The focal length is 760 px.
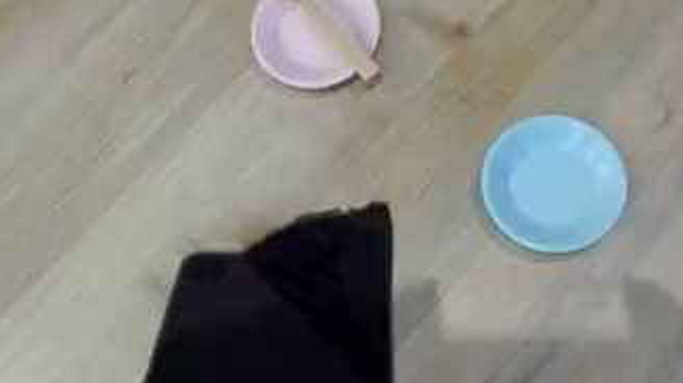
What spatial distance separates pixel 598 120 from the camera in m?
0.431

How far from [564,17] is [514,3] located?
0.104 ft

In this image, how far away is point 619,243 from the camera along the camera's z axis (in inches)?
16.16

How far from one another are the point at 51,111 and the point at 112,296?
125 millimetres

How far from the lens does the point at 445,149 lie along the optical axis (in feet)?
1.443

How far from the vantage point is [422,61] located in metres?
0.457

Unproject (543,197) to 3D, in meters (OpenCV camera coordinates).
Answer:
(0.113, 0.004, 0.420)

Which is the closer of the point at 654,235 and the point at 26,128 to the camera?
the point at 654,235

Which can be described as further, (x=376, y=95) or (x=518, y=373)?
(x=376, y=95)

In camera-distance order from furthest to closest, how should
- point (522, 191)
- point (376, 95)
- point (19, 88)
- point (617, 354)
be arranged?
1. point (19, 88)
2. point (376, 95)
3. point (522, 191)
4. point (617, 354)

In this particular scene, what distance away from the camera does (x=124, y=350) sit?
0.437 metres

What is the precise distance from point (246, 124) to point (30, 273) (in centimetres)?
15.1

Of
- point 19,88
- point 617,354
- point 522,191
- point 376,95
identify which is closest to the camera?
point 617,354

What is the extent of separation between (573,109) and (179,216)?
0.238m

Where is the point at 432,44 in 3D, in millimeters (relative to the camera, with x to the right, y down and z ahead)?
(56, -89, 459)

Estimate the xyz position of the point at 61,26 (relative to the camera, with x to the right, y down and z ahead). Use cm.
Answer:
(-17.9, -10.7, 50.1)

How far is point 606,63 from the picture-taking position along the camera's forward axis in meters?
0.438

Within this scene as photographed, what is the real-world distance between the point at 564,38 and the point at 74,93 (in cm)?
30.4

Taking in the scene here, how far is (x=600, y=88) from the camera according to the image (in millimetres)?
435

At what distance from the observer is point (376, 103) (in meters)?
0.454

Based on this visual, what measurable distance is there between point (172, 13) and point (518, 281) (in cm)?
27.2

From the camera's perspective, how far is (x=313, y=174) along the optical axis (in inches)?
17.64
